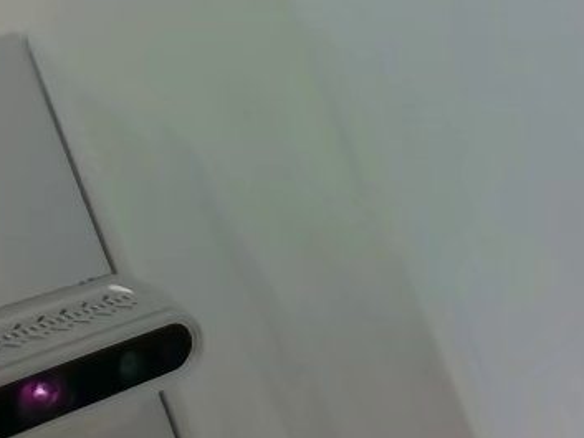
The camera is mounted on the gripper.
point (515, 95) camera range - 638 mm
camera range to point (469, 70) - 670 mm
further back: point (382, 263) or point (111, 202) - point (111, 202)
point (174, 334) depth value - 261 mm
